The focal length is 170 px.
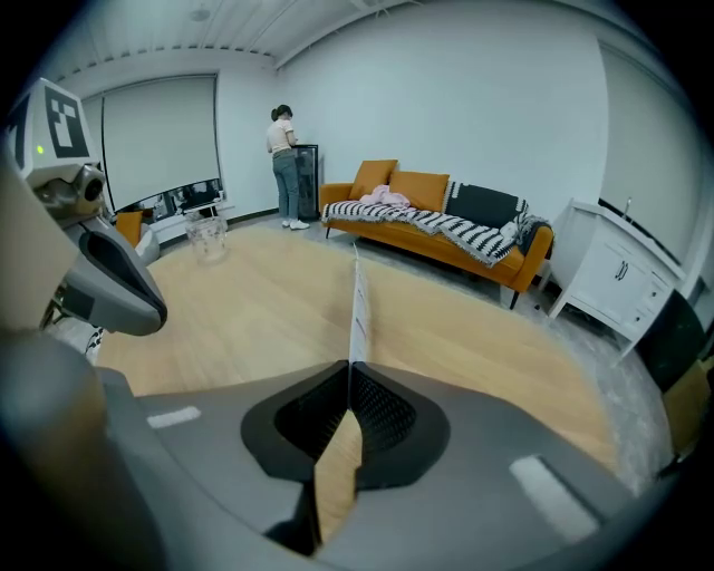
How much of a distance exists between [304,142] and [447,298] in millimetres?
2879

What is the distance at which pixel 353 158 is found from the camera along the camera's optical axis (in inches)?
67.79

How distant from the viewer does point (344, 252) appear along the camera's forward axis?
0.36m

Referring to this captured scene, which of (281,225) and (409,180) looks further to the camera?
(281,225)

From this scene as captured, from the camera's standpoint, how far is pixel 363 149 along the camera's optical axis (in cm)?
159.0

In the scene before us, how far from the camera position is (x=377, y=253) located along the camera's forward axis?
4.639 ft

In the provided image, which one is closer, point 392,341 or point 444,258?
point 392,341

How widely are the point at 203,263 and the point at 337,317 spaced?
0.36 meters

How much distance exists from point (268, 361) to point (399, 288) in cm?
20.1

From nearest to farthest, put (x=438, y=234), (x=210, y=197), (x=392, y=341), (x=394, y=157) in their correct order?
(x=392, y=341), (x=438, y=234), (x=394, y=157), (x=210, y=197)

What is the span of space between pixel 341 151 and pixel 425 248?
1.68 meters

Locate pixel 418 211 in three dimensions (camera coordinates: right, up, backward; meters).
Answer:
(0.467, 0.518, -1.141)

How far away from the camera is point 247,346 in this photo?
159 mm

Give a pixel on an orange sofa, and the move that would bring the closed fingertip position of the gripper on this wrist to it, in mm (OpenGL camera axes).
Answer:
(446,249), offset (554, 249, -820)

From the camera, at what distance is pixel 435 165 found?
1.25 metres

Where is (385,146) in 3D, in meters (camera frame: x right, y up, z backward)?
(0.308, 1.378, -1.435)

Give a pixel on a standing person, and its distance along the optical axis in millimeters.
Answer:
(283, 167), 1612 millimeters

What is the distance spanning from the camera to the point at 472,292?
982mm

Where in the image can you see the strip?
(358, 296)

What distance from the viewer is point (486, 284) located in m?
1.06
